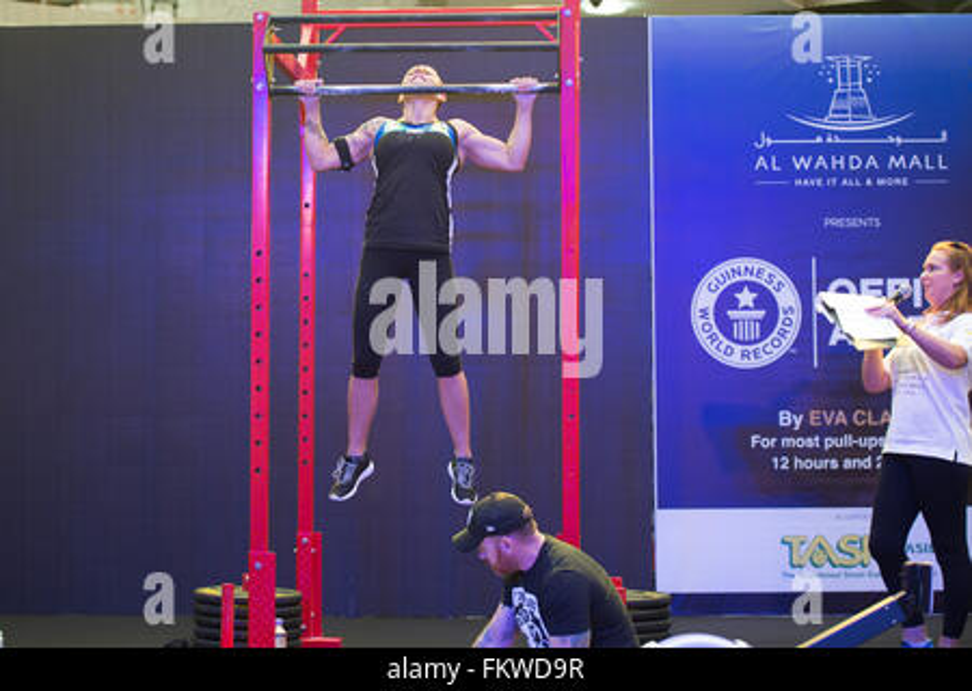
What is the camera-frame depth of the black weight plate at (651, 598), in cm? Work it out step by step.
Opposite edges: (625, 599), (670, 599)
Actual span parallel to the image plane ≈ 17.8 cm
Span in the image = 670 - 625 = 45 px
Focal length ≈ 1280 px
Distance from the camera = focal length × actual span / span in the image = 1280 × 17.8 / 45 = 506.3 cm
